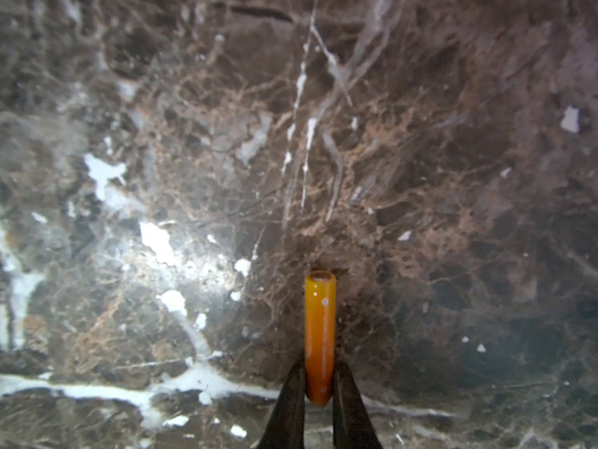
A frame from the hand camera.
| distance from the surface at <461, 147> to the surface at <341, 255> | 5 cm |
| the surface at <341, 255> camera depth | 9 cm |
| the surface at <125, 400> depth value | 10 cm |
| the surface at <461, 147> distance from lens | 8 cm |
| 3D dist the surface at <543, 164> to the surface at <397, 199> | 5 cm |
